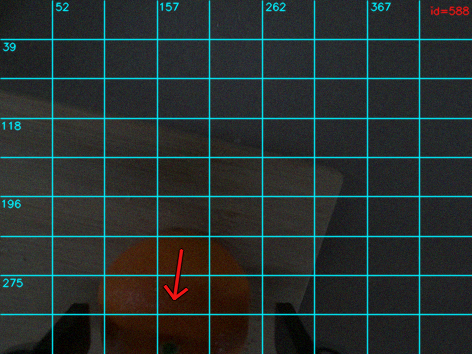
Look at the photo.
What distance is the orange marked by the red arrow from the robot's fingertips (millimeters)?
Approximately 34mm.
